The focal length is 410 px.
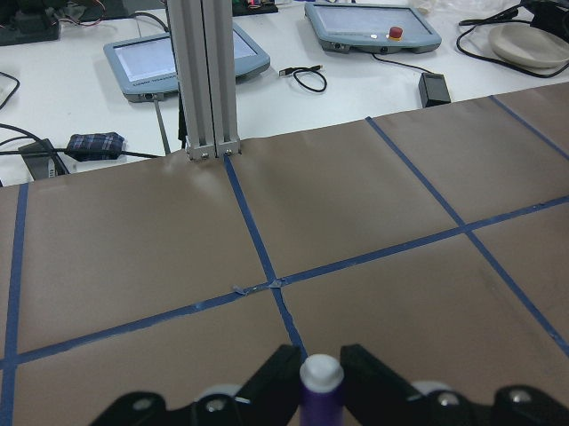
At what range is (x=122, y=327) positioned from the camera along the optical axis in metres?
0.389

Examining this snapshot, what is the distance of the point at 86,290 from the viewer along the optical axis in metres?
0.413

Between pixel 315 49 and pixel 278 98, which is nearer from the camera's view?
pixel 278 98

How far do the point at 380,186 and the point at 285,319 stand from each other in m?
0.229

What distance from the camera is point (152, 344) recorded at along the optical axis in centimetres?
37.8

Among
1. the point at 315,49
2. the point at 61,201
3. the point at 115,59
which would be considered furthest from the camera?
the point at 315,49

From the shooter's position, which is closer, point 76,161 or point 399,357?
point 399,357

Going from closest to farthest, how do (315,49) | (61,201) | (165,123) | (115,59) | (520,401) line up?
(520,401)
(61,201)
(165,123)
(115,59)
(315,49)

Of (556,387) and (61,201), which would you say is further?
(61,201)

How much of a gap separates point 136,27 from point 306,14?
0.411 meters

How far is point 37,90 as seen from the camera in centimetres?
76.0

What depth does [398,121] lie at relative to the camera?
0.640 m

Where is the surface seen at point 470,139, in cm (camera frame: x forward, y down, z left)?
(61.8, -11.2, -27.5)

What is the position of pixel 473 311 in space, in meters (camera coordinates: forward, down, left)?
(0.419, 0.098, -0.190)

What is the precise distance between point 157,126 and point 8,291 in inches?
14.89

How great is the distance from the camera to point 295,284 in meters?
0.430

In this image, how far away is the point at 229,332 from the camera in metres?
0.391

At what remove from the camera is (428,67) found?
0.918 metres

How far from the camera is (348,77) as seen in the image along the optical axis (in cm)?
86.6

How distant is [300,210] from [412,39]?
25.19 inches

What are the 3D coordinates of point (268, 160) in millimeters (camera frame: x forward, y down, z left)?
(562, -74, 25)

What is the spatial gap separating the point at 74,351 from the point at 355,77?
0.728 meters

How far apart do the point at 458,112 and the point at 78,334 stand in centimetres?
61.5
